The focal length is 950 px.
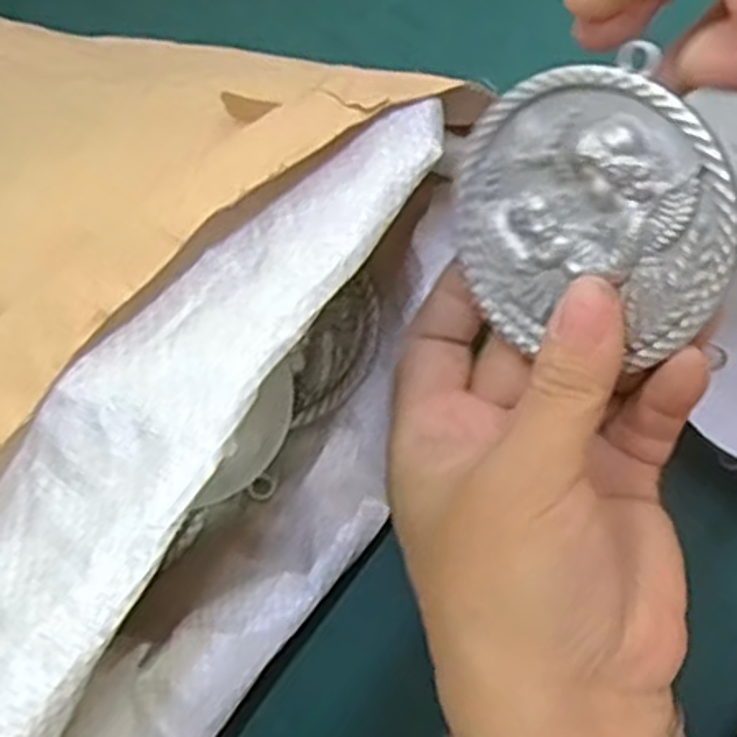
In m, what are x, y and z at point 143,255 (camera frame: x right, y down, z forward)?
(-0.048, -0.025, 0.219)

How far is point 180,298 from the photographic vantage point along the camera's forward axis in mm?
227

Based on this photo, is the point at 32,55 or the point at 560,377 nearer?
the point at 560,377

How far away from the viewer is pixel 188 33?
380 millimetres

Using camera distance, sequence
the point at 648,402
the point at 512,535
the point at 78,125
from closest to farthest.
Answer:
the point at 512,535 < the point at 648,402 < the point at 78,125

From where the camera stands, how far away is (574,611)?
0.682ft

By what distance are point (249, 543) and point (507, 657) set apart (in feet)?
0.444

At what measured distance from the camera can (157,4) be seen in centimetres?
38.3

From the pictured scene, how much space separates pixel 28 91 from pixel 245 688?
19.3cm

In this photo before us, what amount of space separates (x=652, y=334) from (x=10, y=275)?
0.495ft

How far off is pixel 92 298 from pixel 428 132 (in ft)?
0.316

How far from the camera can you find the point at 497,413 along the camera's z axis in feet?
0.827

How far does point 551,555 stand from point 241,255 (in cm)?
10.1

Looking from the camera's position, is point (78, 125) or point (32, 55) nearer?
point (78, 125)

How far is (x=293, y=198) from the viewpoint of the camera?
24.1 cm

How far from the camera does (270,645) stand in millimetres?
288

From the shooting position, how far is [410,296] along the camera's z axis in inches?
12.78

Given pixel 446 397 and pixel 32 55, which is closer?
pixel 446 397

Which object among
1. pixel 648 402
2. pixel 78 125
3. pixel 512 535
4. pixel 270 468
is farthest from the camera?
pixel 270 468

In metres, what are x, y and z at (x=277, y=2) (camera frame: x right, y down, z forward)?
(-0.034, -0.142, 0.375)

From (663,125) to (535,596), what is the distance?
0.111 meters

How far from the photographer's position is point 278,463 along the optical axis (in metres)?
0.329

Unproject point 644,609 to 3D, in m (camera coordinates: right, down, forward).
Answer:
(0.065, 0.057, 0.219)
